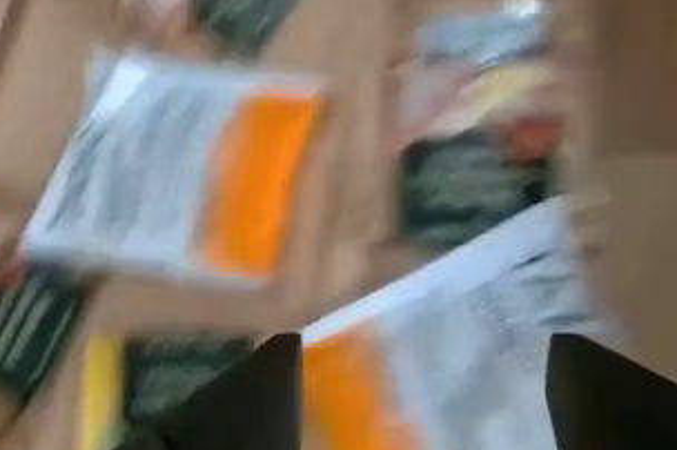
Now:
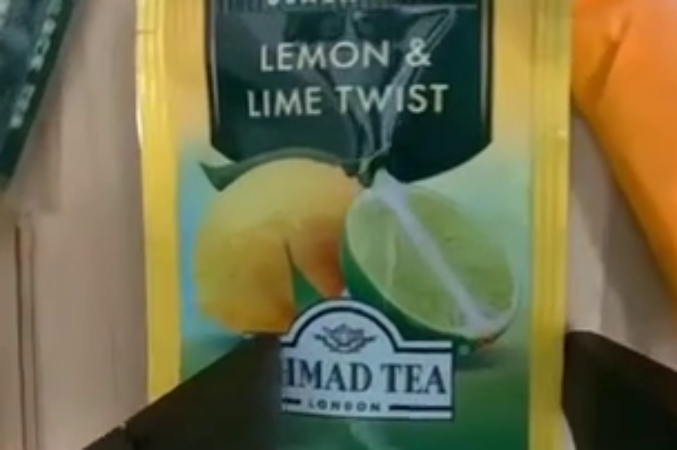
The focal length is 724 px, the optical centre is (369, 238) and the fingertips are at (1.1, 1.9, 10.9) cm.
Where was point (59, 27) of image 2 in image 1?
[63, 333]
